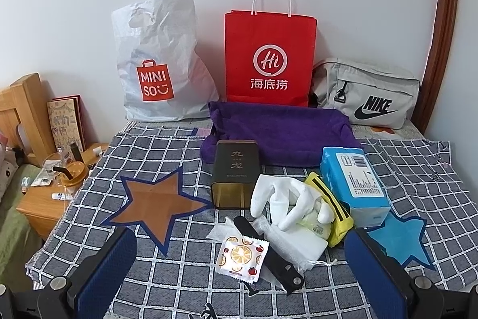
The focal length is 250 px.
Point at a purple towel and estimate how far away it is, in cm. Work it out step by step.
Pixel: (291, 135)
Opposite edges: (212, 132), (356, 139)
Span in the image = sqrt((356 - 212)**2 + (139 - 132)**2) = 144 px
Actual span ~ 34.0 cm
Depth = focal length * actual span / span in the image = 250 * 34.0 / 144 = 59.0 cm
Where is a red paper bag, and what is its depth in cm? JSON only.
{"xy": [268, 48], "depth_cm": 57.0}
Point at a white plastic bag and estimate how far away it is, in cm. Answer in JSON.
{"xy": [165, 79], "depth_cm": 53.1}
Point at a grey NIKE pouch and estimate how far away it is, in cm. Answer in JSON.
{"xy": [374, 95], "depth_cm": 61.1}
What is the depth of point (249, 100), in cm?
66.1
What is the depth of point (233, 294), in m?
0.29
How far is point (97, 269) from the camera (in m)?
0.07
